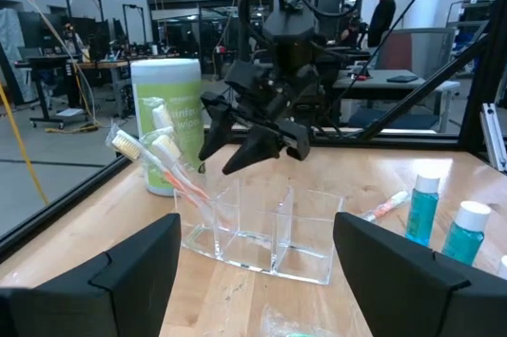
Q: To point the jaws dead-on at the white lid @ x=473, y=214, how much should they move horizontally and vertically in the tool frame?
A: right: 204 mm and down: 72 mm
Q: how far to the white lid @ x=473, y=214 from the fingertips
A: roughly 257 mm
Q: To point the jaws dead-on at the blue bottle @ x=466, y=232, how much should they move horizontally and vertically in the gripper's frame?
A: right: 206 mm and down: 92 mm
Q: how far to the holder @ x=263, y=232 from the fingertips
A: roughly 321 mm
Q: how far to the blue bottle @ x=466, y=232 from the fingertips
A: roughly 268 mm
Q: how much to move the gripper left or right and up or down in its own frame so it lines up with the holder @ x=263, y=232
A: right: 39 mm and down: 169 mm
